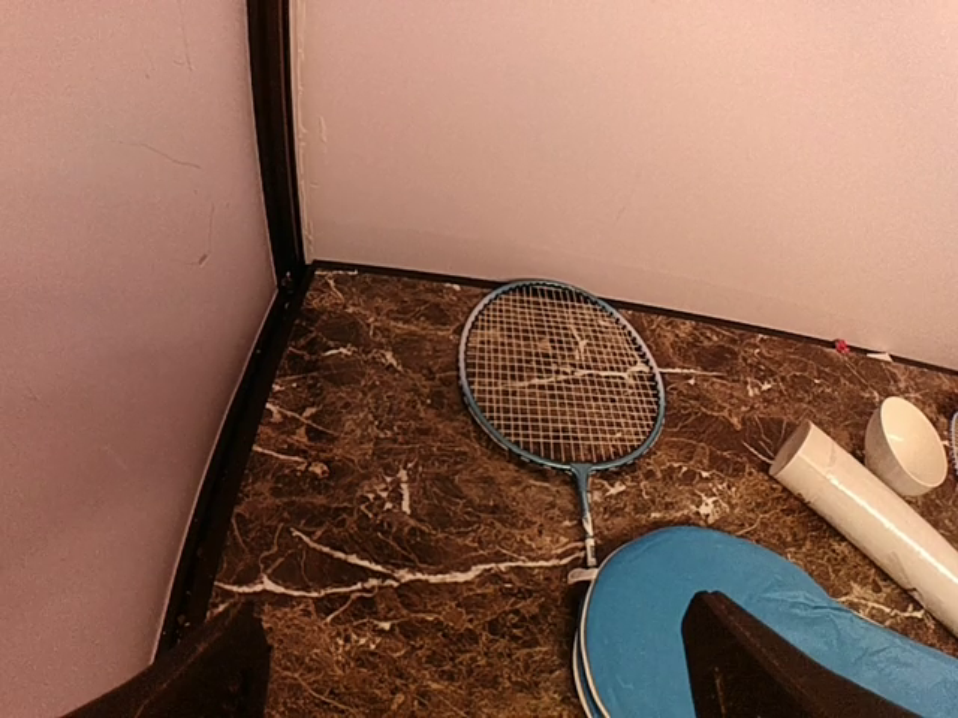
Q: Are the gripper fingertips closer than 300 mm to the long white tube seen at (813, 467)? (Y/N)
A: N
